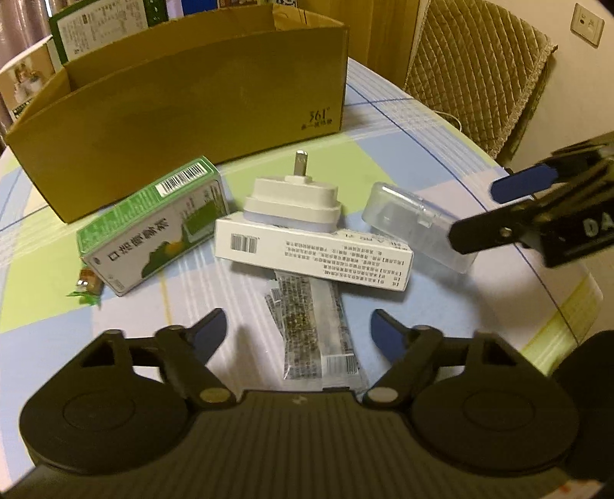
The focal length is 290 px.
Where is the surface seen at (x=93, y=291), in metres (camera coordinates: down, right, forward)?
(0.038, -0.166, 0.185)

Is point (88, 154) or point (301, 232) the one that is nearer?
point (301, 232)

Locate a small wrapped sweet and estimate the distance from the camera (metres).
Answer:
(86, 288), 0.182 metres

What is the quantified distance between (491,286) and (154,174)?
12.69 inches

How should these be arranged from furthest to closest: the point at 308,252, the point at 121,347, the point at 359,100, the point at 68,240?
the point at 359,100 > the point at 68,240 > the point at 308,252 > the point at 121,347

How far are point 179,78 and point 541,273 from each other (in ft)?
1.193

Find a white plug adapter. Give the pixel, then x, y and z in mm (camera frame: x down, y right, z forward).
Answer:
(294,204), at (-26, -4, 180)

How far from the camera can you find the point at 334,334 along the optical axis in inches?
6.12

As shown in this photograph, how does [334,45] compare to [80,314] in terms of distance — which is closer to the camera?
[80,314]

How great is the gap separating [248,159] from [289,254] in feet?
0.496

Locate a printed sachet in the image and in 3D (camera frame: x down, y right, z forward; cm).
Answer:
(315, 330), at (4.9, 0.9, 15.6)

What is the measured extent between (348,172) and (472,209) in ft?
0.430

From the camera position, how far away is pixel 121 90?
0.561 feet

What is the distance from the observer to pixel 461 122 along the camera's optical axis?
0.682 metres

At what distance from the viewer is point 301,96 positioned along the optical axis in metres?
0.254

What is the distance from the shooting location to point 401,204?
0.178 metres

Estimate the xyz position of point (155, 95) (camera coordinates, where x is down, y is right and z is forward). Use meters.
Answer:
(-0.122, -0.118, 0.190)

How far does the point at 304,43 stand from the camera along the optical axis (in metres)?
0.207

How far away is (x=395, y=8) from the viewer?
25.42 inches

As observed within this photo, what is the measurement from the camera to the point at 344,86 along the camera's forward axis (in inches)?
10.37
